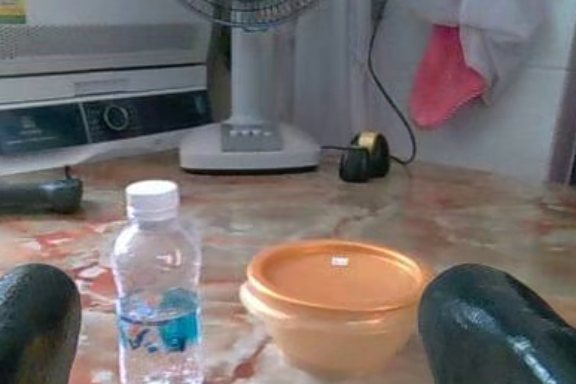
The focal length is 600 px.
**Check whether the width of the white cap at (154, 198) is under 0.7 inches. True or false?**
false

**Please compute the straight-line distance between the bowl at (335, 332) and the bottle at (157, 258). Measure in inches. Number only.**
4.7

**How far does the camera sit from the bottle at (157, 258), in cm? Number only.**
33.8

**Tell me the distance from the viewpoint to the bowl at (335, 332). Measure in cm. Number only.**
36.7

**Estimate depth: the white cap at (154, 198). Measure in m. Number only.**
0.332

